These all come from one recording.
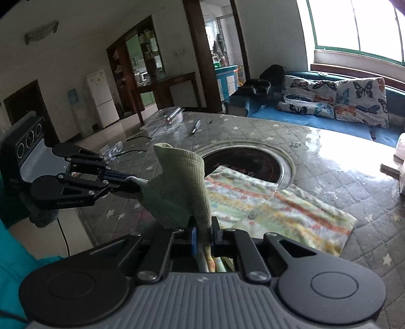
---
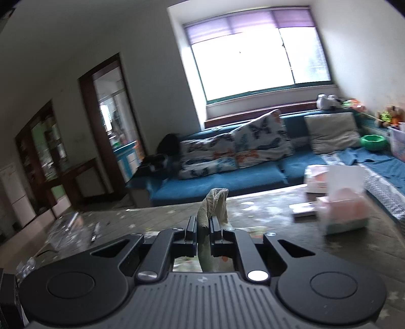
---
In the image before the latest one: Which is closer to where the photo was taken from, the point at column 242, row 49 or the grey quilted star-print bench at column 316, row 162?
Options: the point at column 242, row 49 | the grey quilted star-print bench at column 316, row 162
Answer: the grey quilted star-print bench at column 316, row 162
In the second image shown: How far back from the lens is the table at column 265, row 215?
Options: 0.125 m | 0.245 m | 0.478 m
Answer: 0.478 m
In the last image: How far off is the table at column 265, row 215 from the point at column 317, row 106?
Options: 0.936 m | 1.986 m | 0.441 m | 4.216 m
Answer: 1.986 m
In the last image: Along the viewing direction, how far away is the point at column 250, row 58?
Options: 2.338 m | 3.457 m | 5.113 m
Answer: 2.338 m
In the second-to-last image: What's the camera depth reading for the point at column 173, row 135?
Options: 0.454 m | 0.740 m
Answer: 0.740 m
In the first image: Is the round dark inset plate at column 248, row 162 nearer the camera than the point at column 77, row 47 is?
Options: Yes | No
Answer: Yes
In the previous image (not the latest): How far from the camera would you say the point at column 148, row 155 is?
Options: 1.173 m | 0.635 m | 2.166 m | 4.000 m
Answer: 0.635 m
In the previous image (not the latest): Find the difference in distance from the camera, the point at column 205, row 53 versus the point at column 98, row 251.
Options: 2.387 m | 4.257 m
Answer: 2.387 m
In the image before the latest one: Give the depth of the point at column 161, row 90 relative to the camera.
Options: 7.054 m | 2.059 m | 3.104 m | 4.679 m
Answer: 3.104 m
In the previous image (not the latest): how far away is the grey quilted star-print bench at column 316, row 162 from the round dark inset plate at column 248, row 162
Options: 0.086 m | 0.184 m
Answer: 0.184 m
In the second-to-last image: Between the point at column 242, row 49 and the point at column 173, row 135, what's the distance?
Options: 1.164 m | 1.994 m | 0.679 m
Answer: 1.994 m
